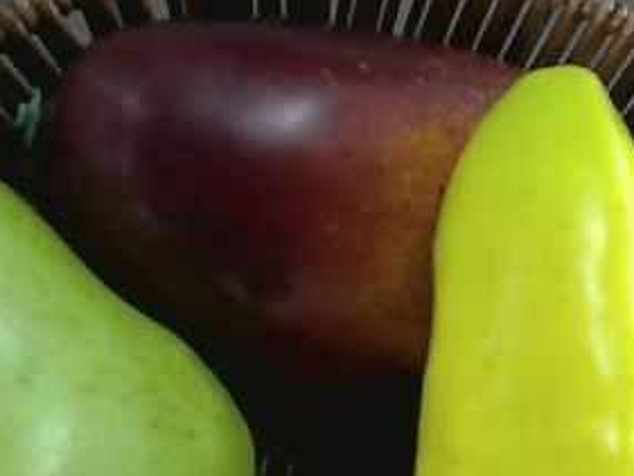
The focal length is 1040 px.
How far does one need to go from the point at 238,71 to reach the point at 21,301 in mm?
49

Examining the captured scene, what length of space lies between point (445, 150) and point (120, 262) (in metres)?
0.055

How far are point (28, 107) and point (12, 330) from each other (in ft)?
0.140

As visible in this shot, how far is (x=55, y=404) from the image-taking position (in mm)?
144

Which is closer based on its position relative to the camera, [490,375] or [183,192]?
[490,375]

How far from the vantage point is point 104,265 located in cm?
16.9

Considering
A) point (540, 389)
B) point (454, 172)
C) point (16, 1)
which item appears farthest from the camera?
point (16, 1)

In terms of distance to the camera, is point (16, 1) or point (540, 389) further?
point (16, 1)

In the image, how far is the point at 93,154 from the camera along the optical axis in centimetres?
16.6

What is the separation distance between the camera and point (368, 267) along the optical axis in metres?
0.167

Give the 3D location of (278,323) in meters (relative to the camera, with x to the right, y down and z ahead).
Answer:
(-0.006, 0.014, 0.170)

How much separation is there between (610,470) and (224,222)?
0.070 m

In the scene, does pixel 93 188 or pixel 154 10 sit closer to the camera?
pixel 93 188

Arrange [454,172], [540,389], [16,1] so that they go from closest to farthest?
[540,389] < [454,172] < [16,1]

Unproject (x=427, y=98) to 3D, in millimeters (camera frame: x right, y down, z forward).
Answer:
(18, -23, 172)

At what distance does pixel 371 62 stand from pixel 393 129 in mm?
13

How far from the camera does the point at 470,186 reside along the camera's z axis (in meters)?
0.150

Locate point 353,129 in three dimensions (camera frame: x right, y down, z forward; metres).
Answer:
(0.006, -0.017, 0.166)

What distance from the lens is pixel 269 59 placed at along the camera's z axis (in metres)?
0.169

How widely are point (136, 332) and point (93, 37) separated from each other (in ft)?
0.202

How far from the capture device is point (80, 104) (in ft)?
0.551

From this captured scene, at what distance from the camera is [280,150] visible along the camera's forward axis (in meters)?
0.164

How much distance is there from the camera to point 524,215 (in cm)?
14.1
